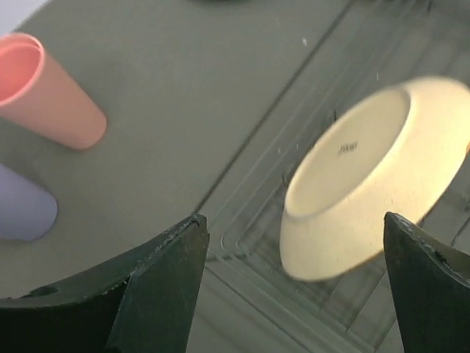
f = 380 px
(1) Please tell me the depth of the salmon-pink cup at 28,88 as seen from the camera.
Solution: approximately 13.9 inches
(2) Determine the left-right offset of the salmon-pink cup at 28,88 from the fingertips.
Solution: 10.0 inches left
